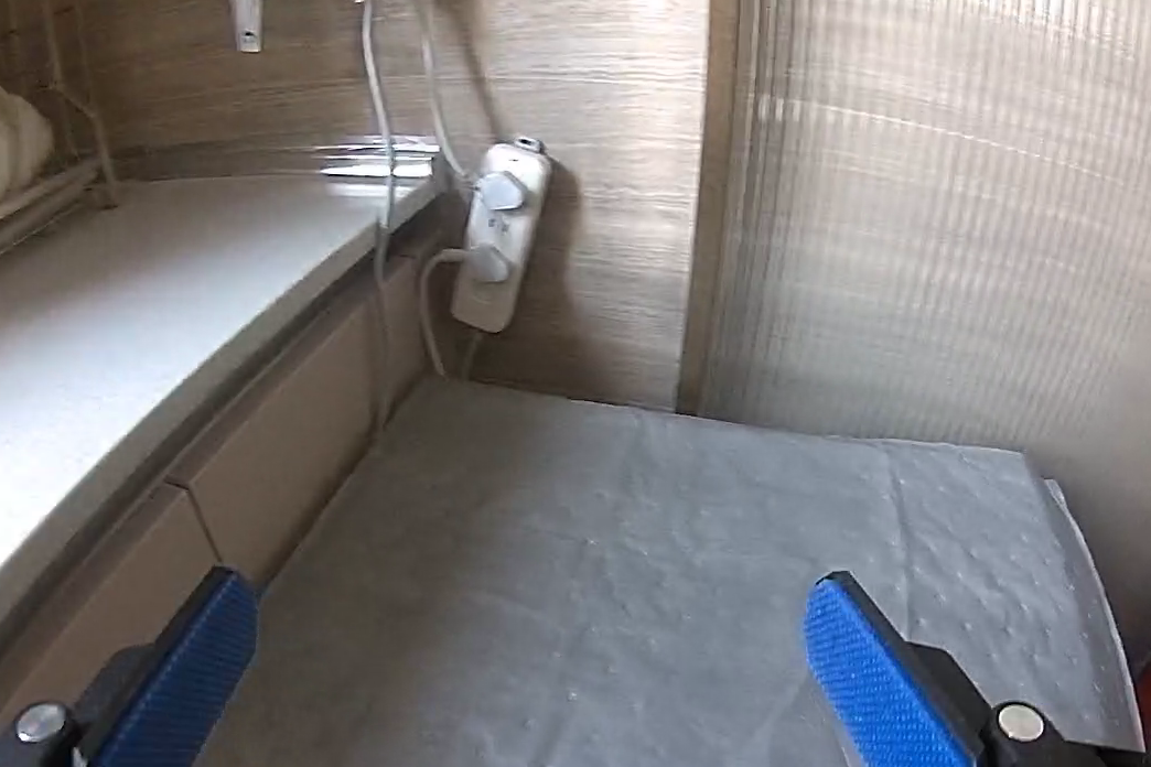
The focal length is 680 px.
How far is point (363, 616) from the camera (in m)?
0.370
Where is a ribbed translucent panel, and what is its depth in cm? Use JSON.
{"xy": [1039, 122], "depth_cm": 37.4}
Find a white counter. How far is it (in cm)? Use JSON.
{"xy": [24, 387], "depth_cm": 29.8}
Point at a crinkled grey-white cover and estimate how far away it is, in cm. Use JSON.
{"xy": [631, 651], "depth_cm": 34.8}
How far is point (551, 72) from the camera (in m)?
0.484
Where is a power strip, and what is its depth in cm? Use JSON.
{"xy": [501, 233], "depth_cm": 54.0}
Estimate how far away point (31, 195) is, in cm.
45.4
